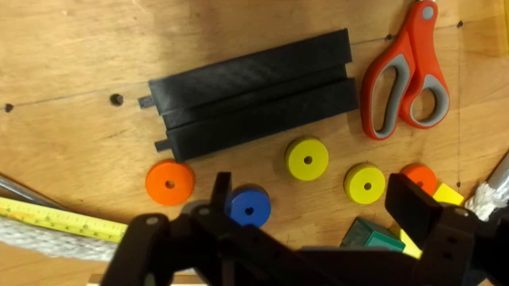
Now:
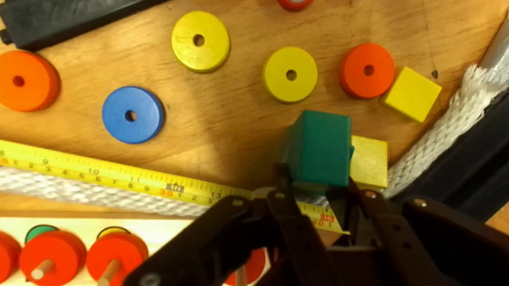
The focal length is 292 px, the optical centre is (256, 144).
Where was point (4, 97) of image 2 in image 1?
[156, 195]
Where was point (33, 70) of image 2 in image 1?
[181, 176]
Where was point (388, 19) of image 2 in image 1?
[435, 146]
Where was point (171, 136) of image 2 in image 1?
[271, 222]
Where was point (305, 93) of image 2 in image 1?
[374, 198]
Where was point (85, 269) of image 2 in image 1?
out of view
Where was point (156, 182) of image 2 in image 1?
hidden
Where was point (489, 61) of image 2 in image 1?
[495, 182]
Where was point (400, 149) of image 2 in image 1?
hidden
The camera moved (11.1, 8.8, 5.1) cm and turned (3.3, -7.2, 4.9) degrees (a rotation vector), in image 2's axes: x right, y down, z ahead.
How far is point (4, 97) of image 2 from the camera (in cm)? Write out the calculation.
In image 1: (156, 195)
Lens distortion: small
Corrected for the turn = (156, 195) rotated by (-3.3, 7.2, -4.9) degrees = (200, 217)
Shift in x = 200 - 4 = 196 px
Pixels from centre = 200 - 256 = -56 px
Depth = (focal length · move right - pixels from centre · move ahead) / shift = (292 · 11.1 - (-56) · 5.1) / 196 = (3241.2 - (-285.6)) / 196 = 3526.8 / 196 = 18.0 cm
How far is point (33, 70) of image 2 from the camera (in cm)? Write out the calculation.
In image 1: (181, 176)
Lens distortion: small
Corrected for the turn = (181, 176) rotated by (-3.3, 7.2, -4.9) degrees = (222, 197)
Shift in x = 222 - 33 = 189 px
Pixels from centre = 222 - 256 = -34 px
Depth = (focal length · move right - pixels from centre · move ahead) / shift = (292 · 11.1 - (-34) · 5.1) / 189 = (3241.2 - (-173.4)) / 189 = 3414.6 / 189 = 18.1 cm
